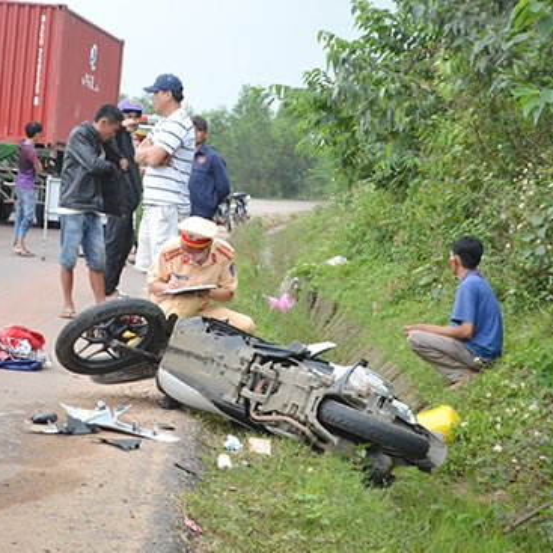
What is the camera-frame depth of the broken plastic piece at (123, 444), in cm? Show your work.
Edges: (100, 441), (141, 442)
Real span across the view ≈ 21.5 cm
Span in pixels = √((141 − 100)² + (442 − 441)²) = 41 px
Focal length ≈ 1270 px
Distance from the camera = focal length × real span / span in pixels = 1270 × 21.5 / 41 = 666.0 cm
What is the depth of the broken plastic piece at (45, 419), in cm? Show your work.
Edges: (30, 418), (58, 418)
Real span across the view ≈ 15.4 cm
Span in pixels = 58 − 30 = 28 px
Distance from the camera = focal length × real span / span in pixels = 1270 × 15.4 / 28 = 698.5 cm
